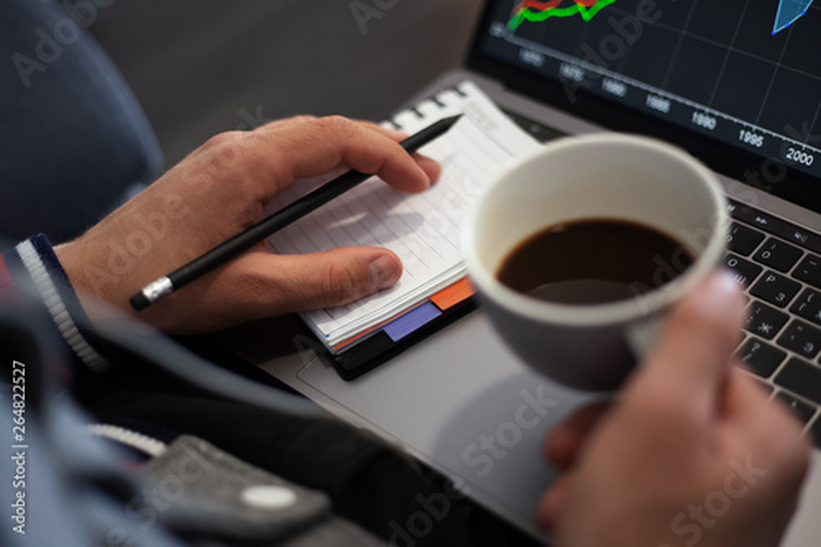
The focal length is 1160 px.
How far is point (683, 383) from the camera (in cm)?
32.8
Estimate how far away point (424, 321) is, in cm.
46.0
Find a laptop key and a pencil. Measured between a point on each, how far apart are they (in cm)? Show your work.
Laptop key: pixel (779, 255), depth ≈ 46.6 cm
Pencil: pixel (271, 224), depth ≈ 47.0 cm
Offset across the image ≈ 20.5 cm
Depth offset = 47.0 - 46.6 = 0.4 cm
Total distance = √(offset across the image² + depth offset²) = √(20.5² + 0.4²) = 20.5 cm
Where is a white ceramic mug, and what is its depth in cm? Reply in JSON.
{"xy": [591, 196], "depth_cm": 39.1}
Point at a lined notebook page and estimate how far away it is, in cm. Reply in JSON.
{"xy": [408, 214], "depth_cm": 49.5}
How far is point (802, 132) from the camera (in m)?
0.475
